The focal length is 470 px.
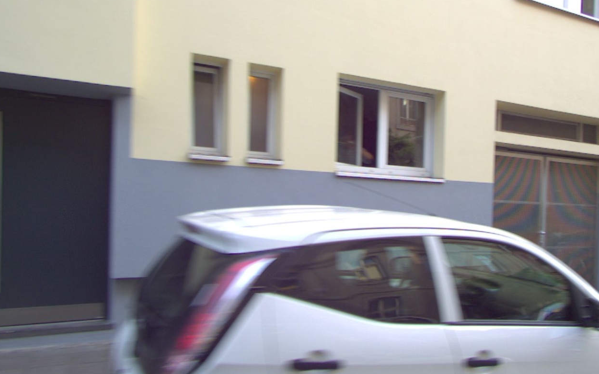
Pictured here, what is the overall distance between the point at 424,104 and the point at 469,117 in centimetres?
65

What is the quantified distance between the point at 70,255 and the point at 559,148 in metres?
7.00

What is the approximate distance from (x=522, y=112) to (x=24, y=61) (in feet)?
22.3

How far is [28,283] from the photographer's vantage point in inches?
180

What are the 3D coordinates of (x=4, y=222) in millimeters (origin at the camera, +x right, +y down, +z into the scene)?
(-2744, 331, 4558)

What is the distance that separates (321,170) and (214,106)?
4.60 ft

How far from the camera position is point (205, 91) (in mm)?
5962

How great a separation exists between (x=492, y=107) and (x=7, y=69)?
619 centimetres

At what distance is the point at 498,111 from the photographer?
739 centimetres

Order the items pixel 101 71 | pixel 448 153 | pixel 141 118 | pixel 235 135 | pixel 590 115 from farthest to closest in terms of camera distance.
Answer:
pixel 590 115 → pixel 448 153 → pixel 235 135 → pixel 141 118 → pixel 101 71

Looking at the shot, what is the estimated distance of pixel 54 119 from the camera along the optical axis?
15.7 feet

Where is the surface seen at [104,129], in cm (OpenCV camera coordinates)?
(-194, -55, 490)

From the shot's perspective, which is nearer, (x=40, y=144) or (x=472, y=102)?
(x=40, y=144)

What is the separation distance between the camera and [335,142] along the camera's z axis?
265 inches

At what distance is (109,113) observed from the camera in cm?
479

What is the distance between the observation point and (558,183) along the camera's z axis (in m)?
7.74

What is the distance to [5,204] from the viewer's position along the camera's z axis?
4.56 meters

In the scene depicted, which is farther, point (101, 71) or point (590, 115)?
point (590, 115)

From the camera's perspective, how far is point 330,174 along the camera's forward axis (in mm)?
5638

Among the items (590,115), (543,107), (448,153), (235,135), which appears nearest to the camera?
(235,135)

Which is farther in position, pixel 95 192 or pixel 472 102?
pixel 472 102

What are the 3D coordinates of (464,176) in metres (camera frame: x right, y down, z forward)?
(2.31, -0.14, 6.49)

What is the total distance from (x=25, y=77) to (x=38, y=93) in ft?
1.28
